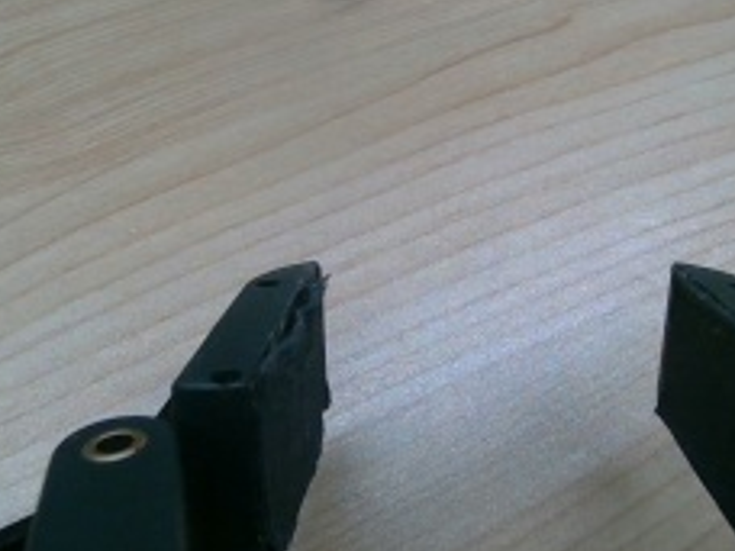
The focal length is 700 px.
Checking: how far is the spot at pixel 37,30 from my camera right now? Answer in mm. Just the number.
184
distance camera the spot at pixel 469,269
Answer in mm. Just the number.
135
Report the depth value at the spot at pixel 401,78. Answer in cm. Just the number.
16.9
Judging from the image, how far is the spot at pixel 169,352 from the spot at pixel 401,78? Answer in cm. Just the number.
8.6
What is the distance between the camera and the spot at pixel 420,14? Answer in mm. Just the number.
184
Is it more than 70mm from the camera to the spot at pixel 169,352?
Yes
